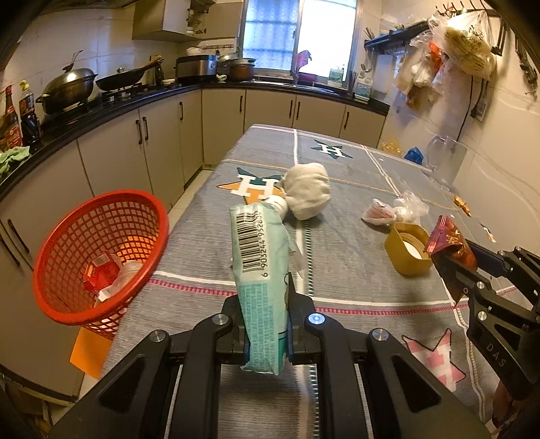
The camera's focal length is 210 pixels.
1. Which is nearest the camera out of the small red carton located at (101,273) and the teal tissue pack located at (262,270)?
The closer one is the teal tissue pack.
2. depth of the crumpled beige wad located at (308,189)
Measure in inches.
It's about 8.8 in away.
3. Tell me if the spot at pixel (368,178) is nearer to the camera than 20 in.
yes
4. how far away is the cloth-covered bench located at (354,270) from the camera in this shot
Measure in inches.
That's 7.9 in.
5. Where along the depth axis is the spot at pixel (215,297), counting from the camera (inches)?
That's 6.3 in.
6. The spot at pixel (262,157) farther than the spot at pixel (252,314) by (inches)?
12.0 in, approximately.
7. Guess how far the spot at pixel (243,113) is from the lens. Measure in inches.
The depth is 55.5 in.
